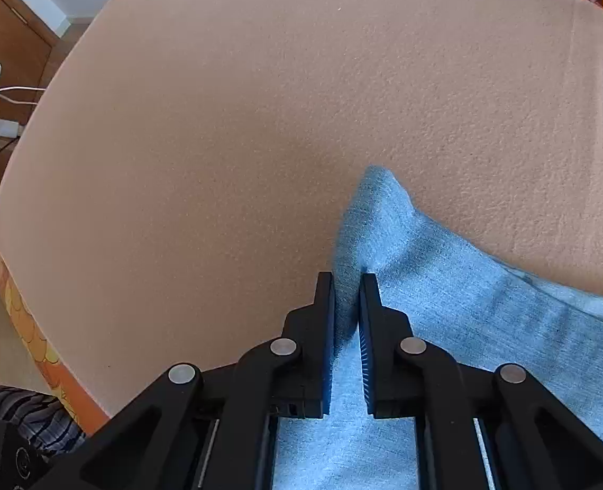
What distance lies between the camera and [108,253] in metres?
0.21

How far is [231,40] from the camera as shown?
22.9cm

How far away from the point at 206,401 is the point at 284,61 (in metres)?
0.22

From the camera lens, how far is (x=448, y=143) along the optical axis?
0.18 metres

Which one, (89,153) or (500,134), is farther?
(89,153)

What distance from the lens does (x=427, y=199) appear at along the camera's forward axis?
0.562 ft

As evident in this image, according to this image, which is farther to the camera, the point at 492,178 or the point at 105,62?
the point at 105,62

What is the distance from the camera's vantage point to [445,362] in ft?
0.24

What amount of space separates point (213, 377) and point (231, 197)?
13.4 cm

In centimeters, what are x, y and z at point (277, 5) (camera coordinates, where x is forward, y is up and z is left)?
(22.9, 20.7, 2.8)

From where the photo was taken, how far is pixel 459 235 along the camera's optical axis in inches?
6.39

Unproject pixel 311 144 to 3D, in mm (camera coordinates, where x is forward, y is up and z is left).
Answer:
(193, 61, -6)

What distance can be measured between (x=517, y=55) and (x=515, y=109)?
0.06 metres

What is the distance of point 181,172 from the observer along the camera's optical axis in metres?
0.21

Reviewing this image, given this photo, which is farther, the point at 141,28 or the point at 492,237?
the point at 141,28

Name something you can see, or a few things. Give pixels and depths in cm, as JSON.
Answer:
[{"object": "pants", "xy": [498, 332], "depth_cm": 13.7}]

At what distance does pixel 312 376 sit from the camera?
78 mm

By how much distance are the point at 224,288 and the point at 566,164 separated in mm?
232
